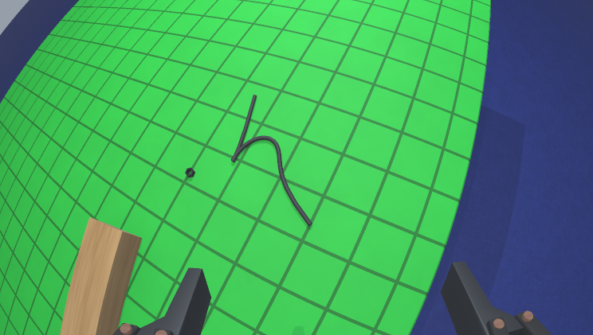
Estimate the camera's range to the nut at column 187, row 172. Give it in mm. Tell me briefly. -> Roughly 329 mm.
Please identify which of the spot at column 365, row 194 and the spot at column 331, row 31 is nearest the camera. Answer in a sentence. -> I'd say the spot at column 365, row 194.
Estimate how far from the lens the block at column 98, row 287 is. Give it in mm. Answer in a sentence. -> That's 255 mm.
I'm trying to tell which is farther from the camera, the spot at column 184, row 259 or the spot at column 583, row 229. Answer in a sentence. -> The spot at column 583, row 229, it's more distant.
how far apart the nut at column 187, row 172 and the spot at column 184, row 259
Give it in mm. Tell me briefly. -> About 98 mm.
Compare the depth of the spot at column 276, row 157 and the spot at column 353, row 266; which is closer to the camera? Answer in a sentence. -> The nearer one is the spot at column 353, row 266.
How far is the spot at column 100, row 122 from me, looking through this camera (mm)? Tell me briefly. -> Looks like 386 mm.
